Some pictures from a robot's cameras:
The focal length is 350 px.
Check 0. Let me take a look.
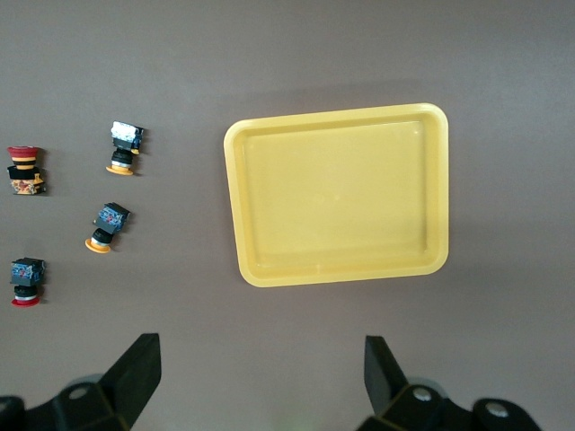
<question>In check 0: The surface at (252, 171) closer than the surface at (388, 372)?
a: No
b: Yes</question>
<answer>a</answer>
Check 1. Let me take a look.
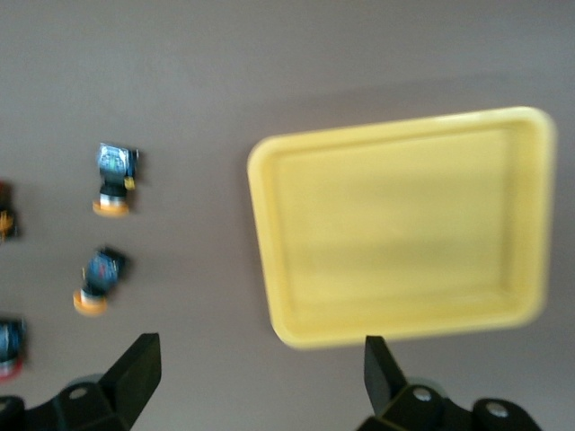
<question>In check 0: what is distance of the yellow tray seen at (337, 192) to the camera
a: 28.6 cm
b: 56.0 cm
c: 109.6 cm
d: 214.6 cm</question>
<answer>b</answer>
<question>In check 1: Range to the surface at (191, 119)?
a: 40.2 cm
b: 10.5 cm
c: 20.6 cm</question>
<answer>a</answer>
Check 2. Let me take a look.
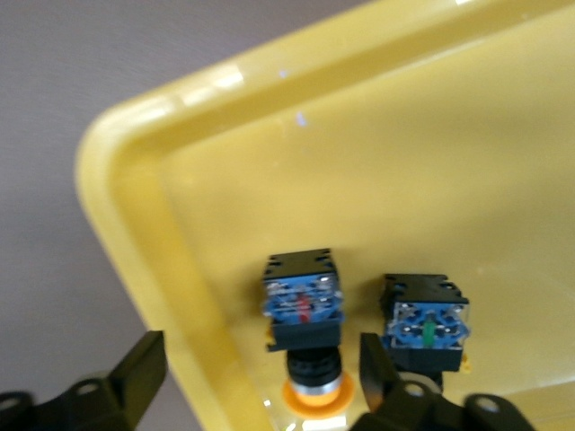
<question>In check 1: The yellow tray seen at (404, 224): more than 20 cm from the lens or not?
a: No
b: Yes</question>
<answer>b</answer>
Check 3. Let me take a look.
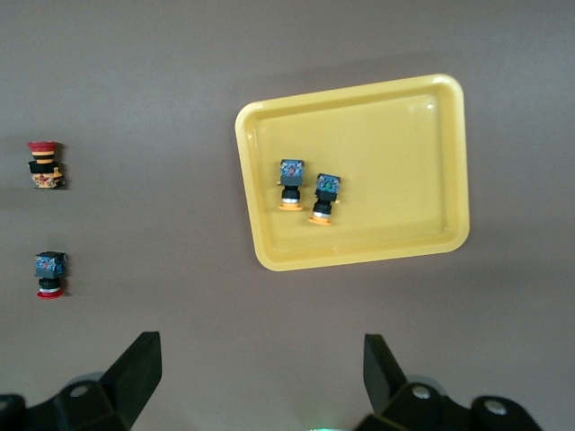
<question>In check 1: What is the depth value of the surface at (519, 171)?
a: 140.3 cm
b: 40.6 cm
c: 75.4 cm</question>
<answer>b</answer>
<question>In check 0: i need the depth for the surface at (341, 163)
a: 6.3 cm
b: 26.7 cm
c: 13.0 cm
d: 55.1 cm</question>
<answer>d</answer>
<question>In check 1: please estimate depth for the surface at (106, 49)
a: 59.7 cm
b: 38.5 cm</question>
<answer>b</answer>
